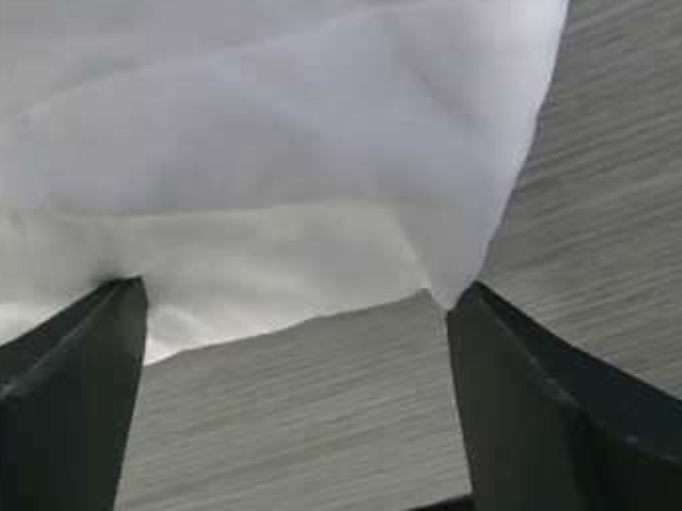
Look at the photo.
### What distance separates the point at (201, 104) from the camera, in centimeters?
12.2 cm

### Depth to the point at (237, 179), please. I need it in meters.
0.130 m

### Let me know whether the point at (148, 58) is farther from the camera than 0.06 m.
yes

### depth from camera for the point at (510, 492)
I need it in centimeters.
11.2 cm

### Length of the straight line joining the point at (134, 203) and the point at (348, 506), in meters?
0.109 m

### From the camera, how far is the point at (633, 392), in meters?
0.096 m

